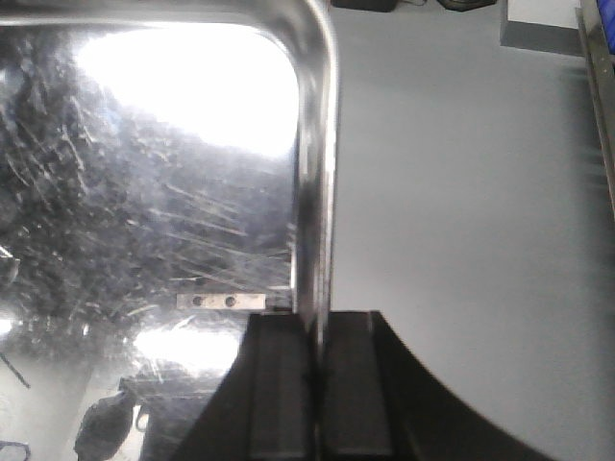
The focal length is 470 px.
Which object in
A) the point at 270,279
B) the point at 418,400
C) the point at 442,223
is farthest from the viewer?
the point at 442,223

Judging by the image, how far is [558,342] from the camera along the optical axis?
1.023 metres

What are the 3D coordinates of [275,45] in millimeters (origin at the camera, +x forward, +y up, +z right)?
(161, 57, -11)

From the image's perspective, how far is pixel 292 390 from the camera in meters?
0.088

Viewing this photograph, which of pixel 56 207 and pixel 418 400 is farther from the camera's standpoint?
pixel 56 207

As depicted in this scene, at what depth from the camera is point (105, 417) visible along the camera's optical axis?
17.3 cm

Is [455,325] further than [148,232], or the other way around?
[455,325]

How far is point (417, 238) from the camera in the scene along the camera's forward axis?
1097mm

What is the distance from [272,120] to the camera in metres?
0.164

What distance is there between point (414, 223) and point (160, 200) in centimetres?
98.9

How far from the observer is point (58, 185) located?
7.00 inches

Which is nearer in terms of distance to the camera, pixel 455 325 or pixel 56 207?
pixel 56 207

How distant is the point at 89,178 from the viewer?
175mm

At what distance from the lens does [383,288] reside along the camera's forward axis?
1405 mm

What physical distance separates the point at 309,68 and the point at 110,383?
131 millimetres

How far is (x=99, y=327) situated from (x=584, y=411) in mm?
1347

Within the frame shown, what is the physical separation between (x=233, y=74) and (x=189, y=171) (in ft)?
0.122

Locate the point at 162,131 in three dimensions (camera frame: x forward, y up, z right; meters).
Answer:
(0.169, 0.030, -0.051)

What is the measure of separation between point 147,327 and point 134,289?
15 millimetres

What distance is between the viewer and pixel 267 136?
0.165 metres

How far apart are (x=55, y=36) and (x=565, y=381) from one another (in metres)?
1.338

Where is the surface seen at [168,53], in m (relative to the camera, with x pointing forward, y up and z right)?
(0.171, 0.058, -0.050)

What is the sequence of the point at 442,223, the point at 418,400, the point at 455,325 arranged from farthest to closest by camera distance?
the point at 455,325
the point at 442,223
the point at 418,400
